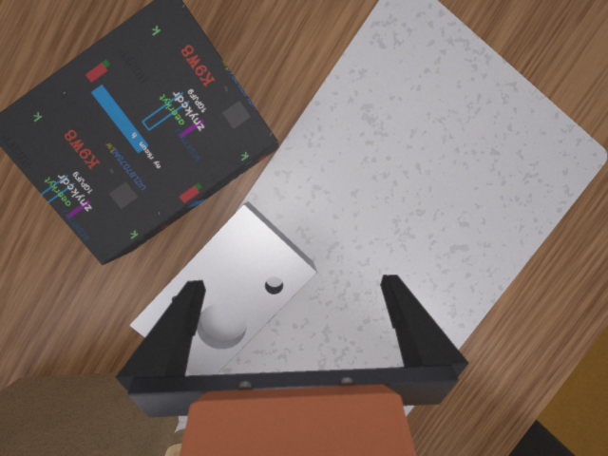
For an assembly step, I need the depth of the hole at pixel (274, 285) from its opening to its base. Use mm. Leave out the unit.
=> 16
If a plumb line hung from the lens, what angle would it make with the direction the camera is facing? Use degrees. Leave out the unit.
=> 10
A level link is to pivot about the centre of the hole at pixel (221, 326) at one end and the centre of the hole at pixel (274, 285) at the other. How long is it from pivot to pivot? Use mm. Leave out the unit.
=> 50
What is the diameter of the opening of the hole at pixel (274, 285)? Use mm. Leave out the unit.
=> 14
